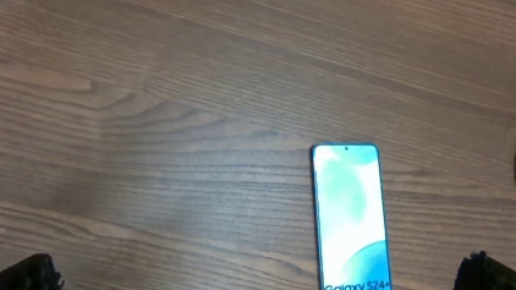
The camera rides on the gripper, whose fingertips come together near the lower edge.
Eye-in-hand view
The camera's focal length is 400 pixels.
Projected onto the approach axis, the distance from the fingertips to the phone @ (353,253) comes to 23.6 centimetres.
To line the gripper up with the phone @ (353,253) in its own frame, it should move 10.4 centimetres right and 20.8 centimetres down.
